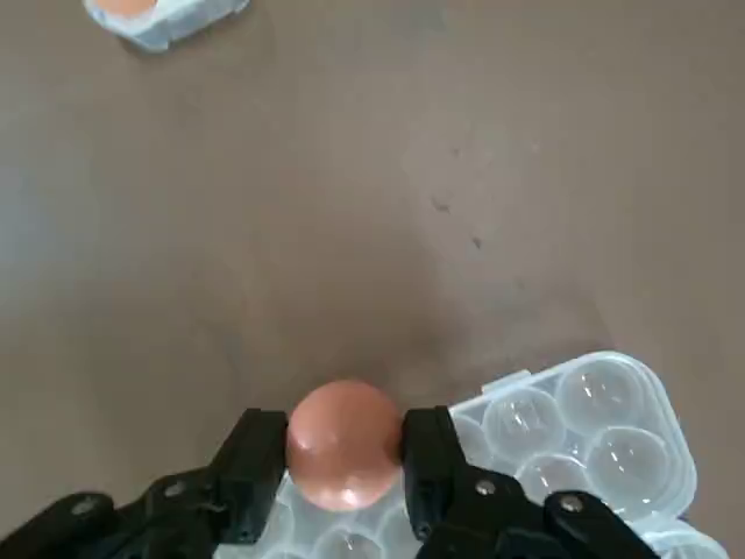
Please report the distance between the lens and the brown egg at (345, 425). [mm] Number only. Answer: 127
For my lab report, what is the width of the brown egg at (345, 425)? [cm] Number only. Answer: 3.1
